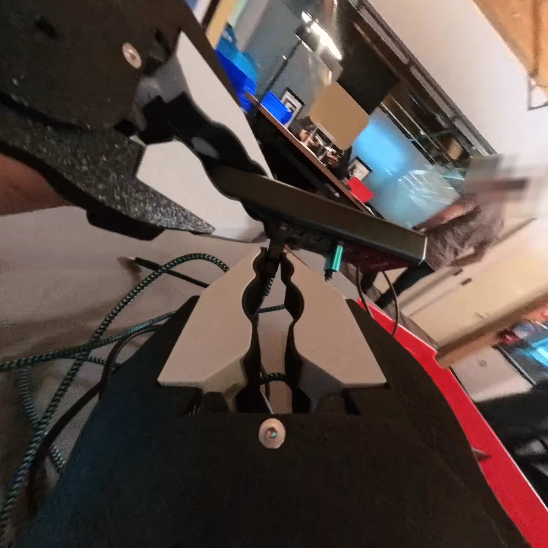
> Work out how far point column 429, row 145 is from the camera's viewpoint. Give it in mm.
3279 millimeters, roughly.
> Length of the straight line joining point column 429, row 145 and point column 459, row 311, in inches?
Roughly 114.8 inches in a straight line.
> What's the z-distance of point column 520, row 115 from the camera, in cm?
Its depth is about 287.4 centimeters.
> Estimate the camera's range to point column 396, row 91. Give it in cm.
Looks like 311.9 centimeters.
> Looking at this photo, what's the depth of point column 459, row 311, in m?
Around 4.187 meters.
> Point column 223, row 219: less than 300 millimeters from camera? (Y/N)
Y
